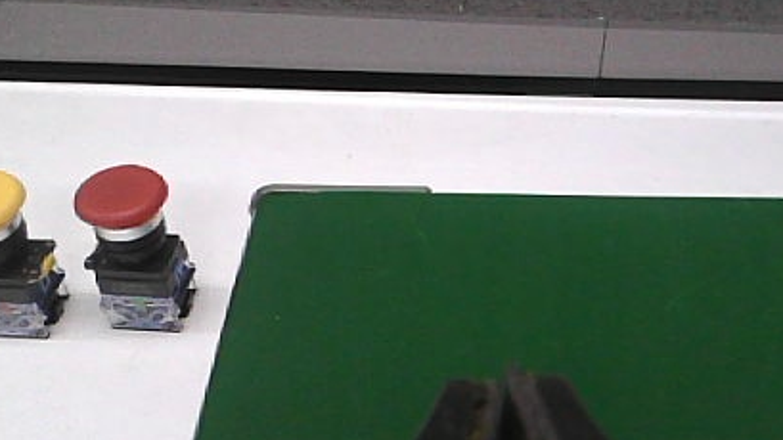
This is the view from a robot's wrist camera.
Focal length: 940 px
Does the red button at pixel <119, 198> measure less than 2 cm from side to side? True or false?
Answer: false
